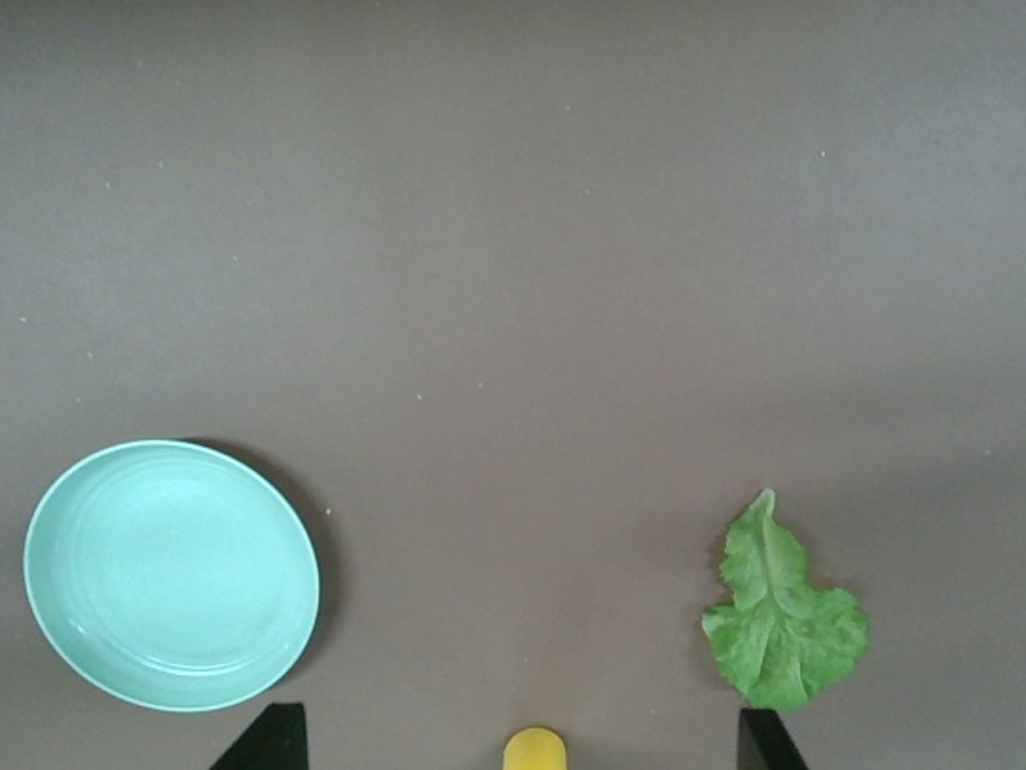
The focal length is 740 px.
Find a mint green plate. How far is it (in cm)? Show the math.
Pixel: (175, 577)
Endpoints: (25, 575), (317, 575)
Apparent size = 317 - 25 = 292 px
Actual size: about 19.8 cm
Distance from the camera = focal length * actual size / apparent size = 740 * 19.8 / 292 = 50.2 cm
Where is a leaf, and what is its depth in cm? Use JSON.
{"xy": [786, 640], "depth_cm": 54.8}
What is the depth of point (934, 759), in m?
0.59
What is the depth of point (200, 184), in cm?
47.5
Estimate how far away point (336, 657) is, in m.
0.55
